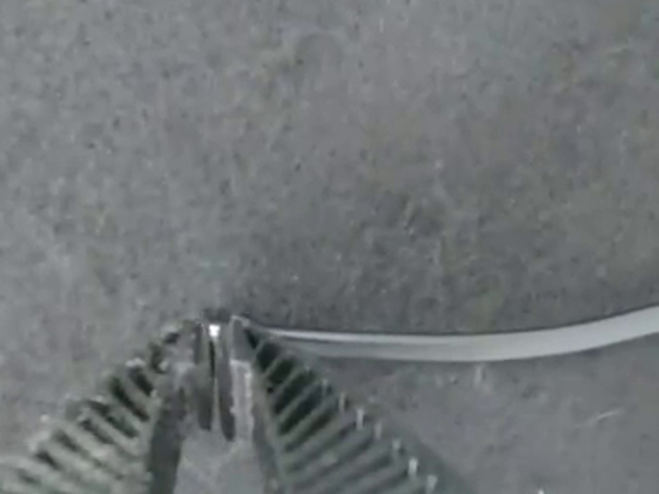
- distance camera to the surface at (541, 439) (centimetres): 14.2
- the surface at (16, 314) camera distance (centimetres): 12.8
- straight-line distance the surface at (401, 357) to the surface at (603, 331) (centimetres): 3.5
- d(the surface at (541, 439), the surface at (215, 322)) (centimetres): 6.2
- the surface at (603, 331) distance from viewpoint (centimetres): 13.9
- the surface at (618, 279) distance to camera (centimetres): 13.8
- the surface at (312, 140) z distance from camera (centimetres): 12.7
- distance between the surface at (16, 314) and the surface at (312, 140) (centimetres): 5.7
